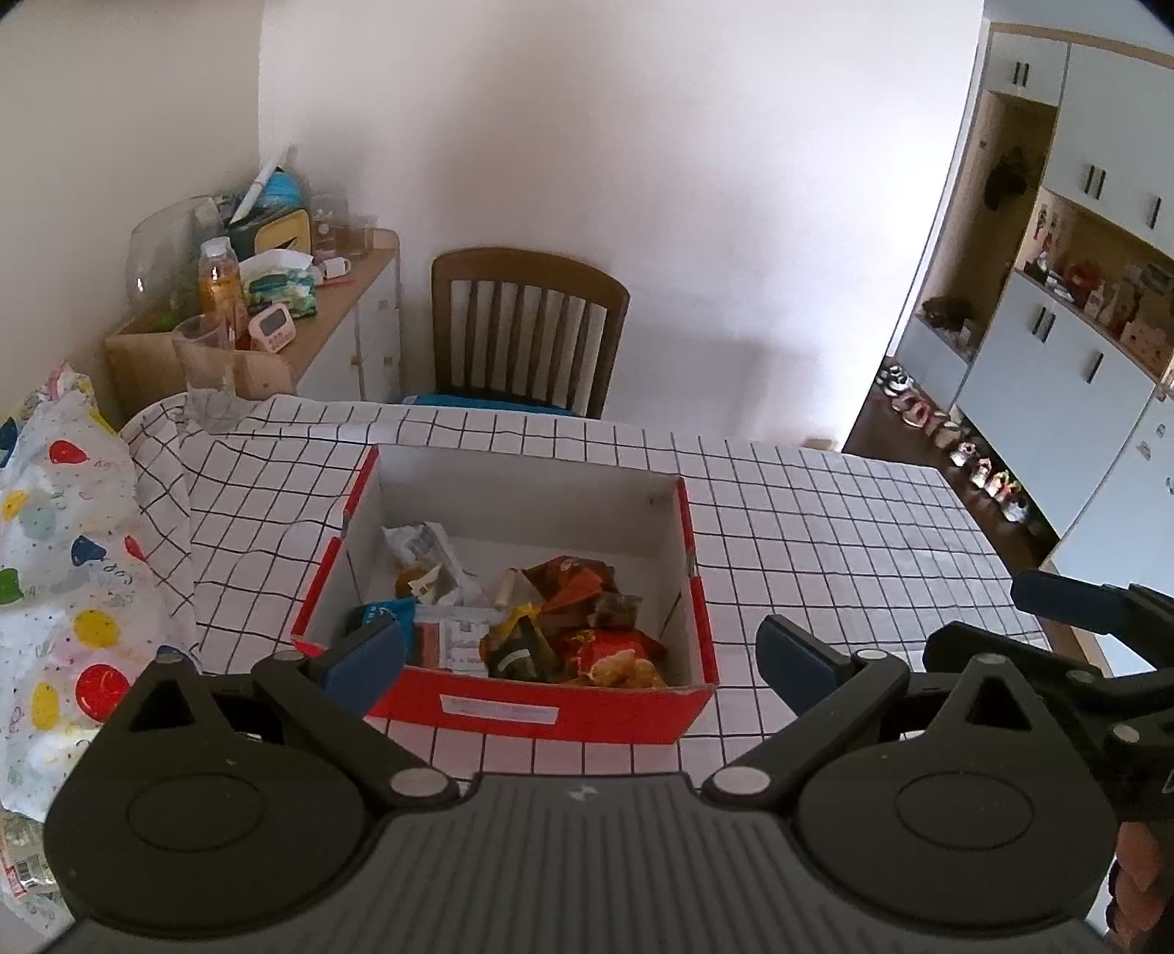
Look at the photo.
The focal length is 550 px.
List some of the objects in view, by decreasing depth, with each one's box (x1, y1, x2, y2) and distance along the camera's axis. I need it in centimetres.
1. shoe: [883, 371, 915, 397]; 250.8 cm
2. shoe: [903, 400, 933, 429]; 234.9 cm
3. shoe: [933, 420, 962, 451]; 220.1 cm
4. shoe: [949, 441, 977, 467]; 211.5 cm
5. shoe: [1002, 495, 1031, 524]; 184.8 cm
6. wooden chair: [431, 247, 630, 418]; 118.9 cm
7. white digital timer: [249, 303, 296, 353]; 65.9 cm
8. clear plastic cup: [172, 314, 236, 398]; 50.8 cm
9. red and white box: [291, 445, 718, 744]; 49.2 cm
10. snack bag: [522, 556, 618, 600]; 44.5 cm
11. snack bag: [384, 522, 481, 606]; 43.5 cm
12. snack bag: [479, 604, 561, 682]; 36.9 cm
13. snack bag: [573, 630, 666, 688]; 36.5 cm

